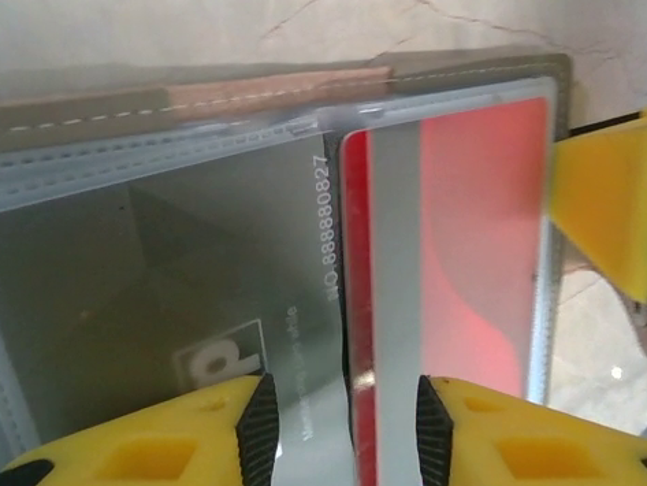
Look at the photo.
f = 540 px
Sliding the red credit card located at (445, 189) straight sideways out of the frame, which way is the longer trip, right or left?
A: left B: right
A
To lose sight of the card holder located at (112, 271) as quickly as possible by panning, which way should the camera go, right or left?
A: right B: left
A
